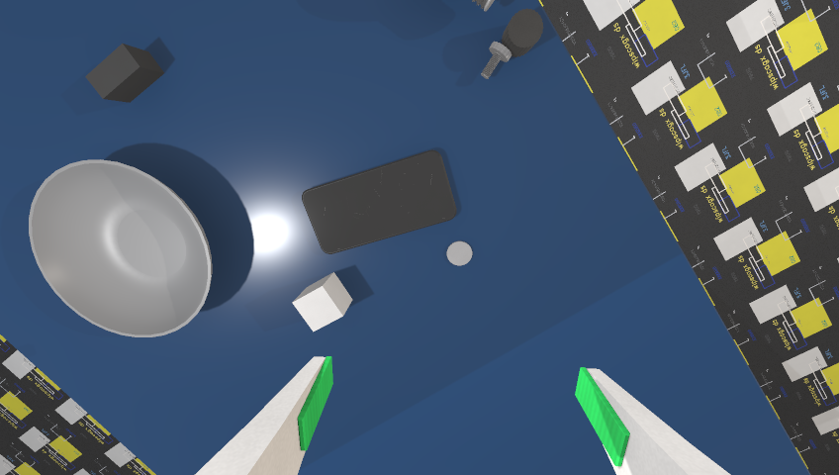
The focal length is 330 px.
**how far is the bolt @ [496, 57] away from the gripper tips
A) 26.4 cm
B) 13.0 cm**
A

**The block @ [323, 302] is to the right of the end effector, true?
A) No
B) Yes**
A

**How much more forward travel do the fingers need to be level with the block @ [323, 302]?
A) 59.9 cm
B) 41.5 cm
C) 28.7 cm
D) 19.8 cm**
D

**What's the left-right and up-down distance between where the gripper is pointing and the block @ [125, 73]?
A) right 26.9 cm / up 12.4 cm
B) left 26.9 cm / down 12.4 cm
C) left 26.9 cm / up 12.4 cm
D) right 26.9 cm / down 12.4 cm**
C

**How far are you from the coin @ [459, 253]? Measure from the fingertips.
A) 45.9 cm
B) 23.4 cm**
B

